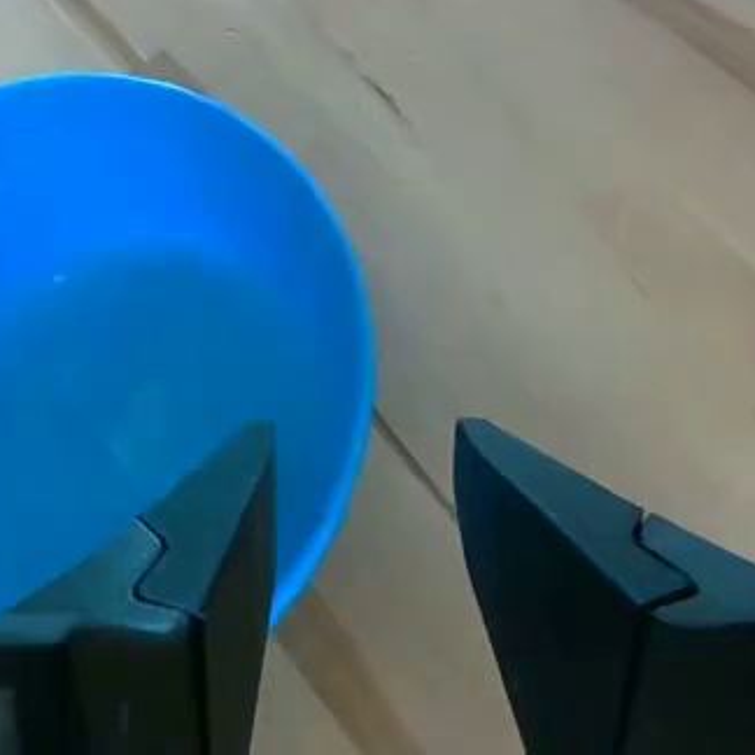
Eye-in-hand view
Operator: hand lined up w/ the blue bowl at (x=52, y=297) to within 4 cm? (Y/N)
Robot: N
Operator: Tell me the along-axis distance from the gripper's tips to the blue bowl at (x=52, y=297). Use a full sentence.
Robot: The gripper's remaining advance to be level with the blue bowl at (x=52, y=297) is 7.8 cm.
